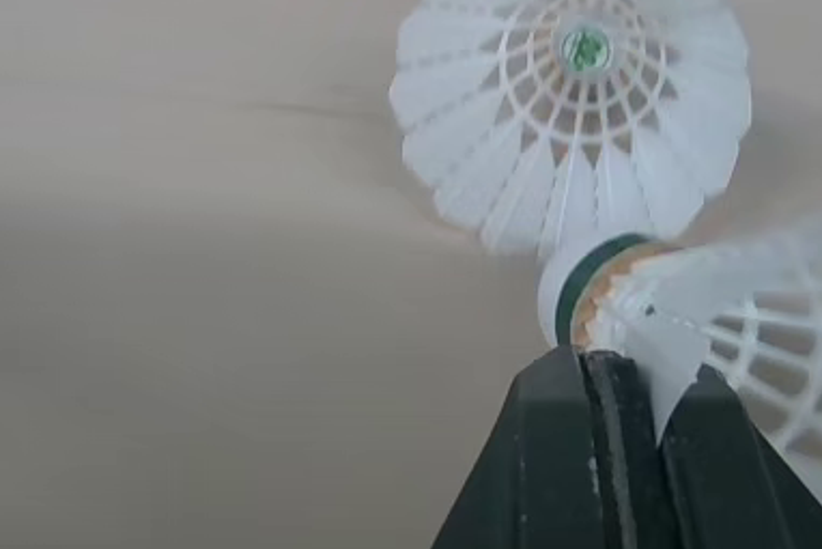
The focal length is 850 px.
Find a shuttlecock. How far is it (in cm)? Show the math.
Pixel: (569, 91)
Endpoints: (393, 104), (745, 63)
Apparent size = √((745 - 393)² + (104 - 63)²) = 354 px
Real size ≈ 7.2 cm
Depth = focal length × real size / apparent size = 850 × 7.2 / 354 = 17.3 cm
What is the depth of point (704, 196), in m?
0.170
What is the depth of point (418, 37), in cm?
16.9
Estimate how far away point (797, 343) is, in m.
0.122
